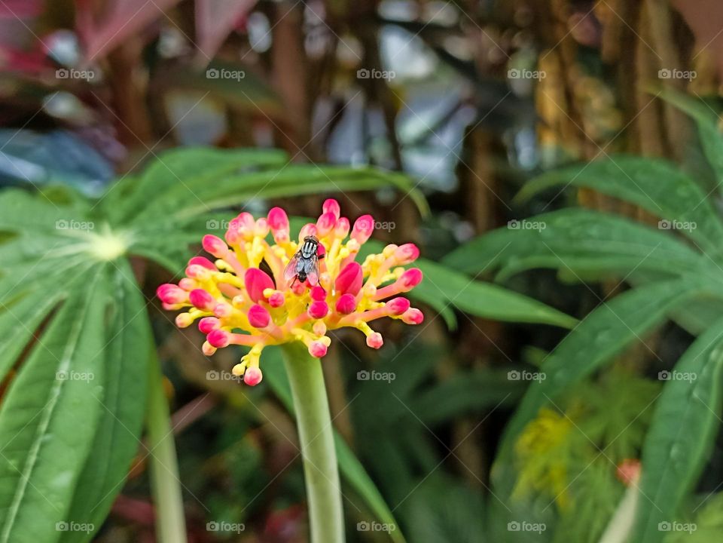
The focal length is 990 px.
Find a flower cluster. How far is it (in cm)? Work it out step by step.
Location: (293, 301)
Opposite edges: (162, 301), (419, 271)
Size in the image = sqrt((419 - 162)^2 + (301 - 271)^2) = 259 px
Physical size: about 4.3 cm
Distance = focal length * physical size / size in the image = 990 * 4.3 / 259 = 16.4 cm
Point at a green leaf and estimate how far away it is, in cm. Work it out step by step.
Location: (578, 246)
Opposite edges: (442, 260), (709, 260)
Size in the image = 709 - 442 = 267 px
Physical size: about 6.3 cm
Distance = focal length * physical size / size in the image = 990 * 6.3 / 267 = 23.4 cm
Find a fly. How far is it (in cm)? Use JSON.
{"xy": [304, 263], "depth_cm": 16.4}
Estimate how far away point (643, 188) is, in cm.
23.5
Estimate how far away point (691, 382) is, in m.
0.206
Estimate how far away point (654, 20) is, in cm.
25.5
